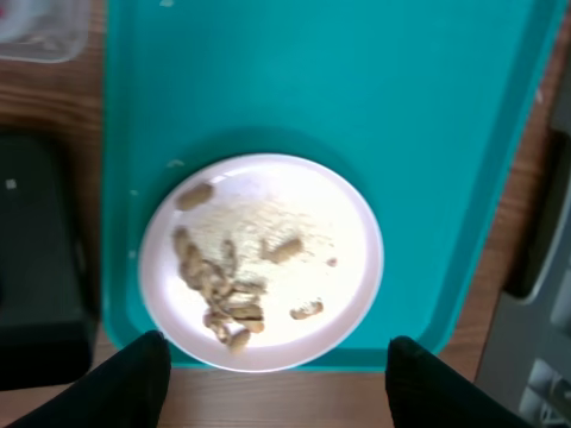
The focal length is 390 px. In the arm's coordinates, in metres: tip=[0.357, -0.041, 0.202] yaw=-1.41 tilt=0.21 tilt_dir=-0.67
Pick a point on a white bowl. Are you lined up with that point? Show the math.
White bowl: at (250, 177)
Going straight down, the gripper lands at: (235, 176)
Error right in the picture ≈ 0.012 m
Error up in the picture ≈ -0.001 m
Picture right, in the arm's axes = (cos(yaw), sin(yaw)) = (cos(-1.41), sin(-1.41)) = (0.160, -0.987)
Picture up, in the arm's axes = (-sin(yaw), cos(yaw)) = (0.987, 0.160)
Move = error right × picture right + error up × picture up = 0.012 × (0.160, -0.987) + (-0.001) × (0.987, 0.160) = (0.001, -0.012) m
Target = tip + move = (0.357, -0.041) + (0.001, -0.012) = (0.358, -0.053) m
Distance to move = √(0.001² + (-0.012)²) = 0.012 m
Lined up (within 0.02 m)? 0.012 < 0.02, so yes
